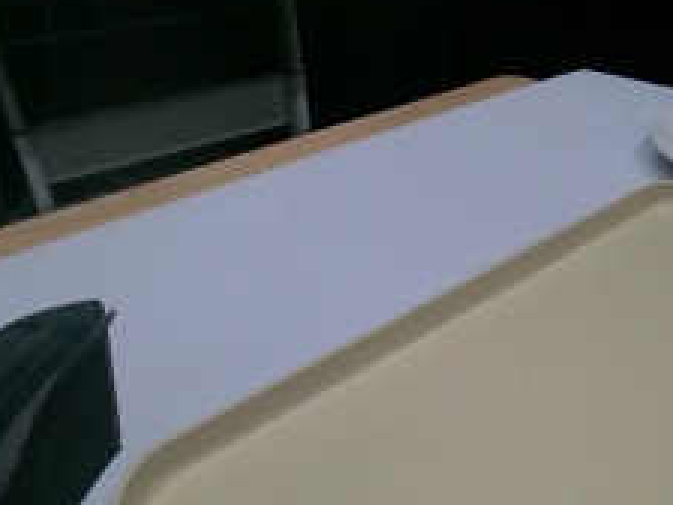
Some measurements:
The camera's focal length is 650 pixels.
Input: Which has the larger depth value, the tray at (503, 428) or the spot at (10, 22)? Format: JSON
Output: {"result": "spot at (10, 22)"}
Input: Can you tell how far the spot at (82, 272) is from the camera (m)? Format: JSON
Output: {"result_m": 0.391}
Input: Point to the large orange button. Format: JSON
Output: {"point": null}
